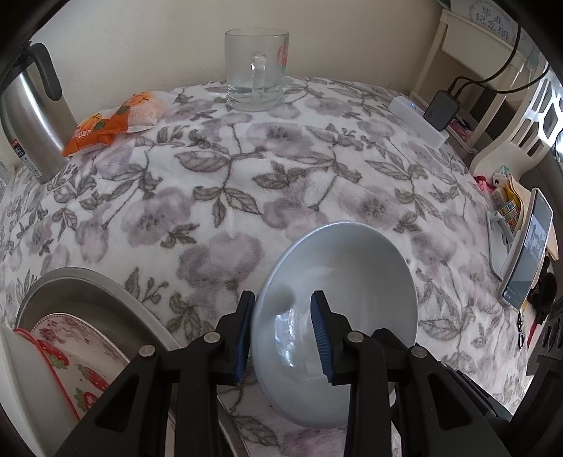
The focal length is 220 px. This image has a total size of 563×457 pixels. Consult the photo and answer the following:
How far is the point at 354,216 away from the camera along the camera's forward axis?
0.631 ft

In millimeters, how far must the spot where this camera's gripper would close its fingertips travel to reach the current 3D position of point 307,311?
23

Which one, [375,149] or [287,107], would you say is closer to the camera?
[375,149]

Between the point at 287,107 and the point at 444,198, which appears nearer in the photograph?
the point at 444,198

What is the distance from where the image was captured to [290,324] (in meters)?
0.133

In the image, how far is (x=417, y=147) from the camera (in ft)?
0.851

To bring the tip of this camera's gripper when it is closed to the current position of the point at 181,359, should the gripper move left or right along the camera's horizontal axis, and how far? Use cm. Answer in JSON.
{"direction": "left", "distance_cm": 3.8}

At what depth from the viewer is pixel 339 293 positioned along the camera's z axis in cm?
14.6

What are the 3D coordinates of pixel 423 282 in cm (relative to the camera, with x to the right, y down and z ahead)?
(13.4, 3.8, 16.8)

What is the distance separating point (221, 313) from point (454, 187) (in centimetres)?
33.8

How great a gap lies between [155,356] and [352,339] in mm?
78

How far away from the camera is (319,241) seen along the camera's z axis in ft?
0.415

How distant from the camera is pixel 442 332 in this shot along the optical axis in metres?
0.150

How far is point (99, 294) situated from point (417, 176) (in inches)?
13.28

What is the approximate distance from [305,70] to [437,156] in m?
0.299

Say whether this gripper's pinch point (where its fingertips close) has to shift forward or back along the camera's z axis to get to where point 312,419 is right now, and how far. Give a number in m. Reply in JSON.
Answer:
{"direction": "back", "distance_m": 0.045}

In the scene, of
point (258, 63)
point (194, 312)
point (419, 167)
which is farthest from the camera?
point (419, 167)

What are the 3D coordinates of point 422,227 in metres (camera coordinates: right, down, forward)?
(0.145, -0.014, 0.188)

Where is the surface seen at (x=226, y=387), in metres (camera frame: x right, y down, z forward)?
(-0.039, 0.104, 0.126)

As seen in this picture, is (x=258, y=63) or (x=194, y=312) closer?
(x=194, y=312)

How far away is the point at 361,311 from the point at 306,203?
0.341 feet

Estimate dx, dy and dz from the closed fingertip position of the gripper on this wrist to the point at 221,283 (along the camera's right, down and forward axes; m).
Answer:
(-0.045, -0.004, 0.028)

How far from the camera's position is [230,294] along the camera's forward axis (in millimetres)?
155

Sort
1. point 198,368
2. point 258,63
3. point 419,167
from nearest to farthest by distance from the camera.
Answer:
point 198,368
point 258,63
point 419,167

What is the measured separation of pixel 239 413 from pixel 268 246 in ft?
0.441

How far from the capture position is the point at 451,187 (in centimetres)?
23.2

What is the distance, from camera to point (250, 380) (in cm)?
13.0
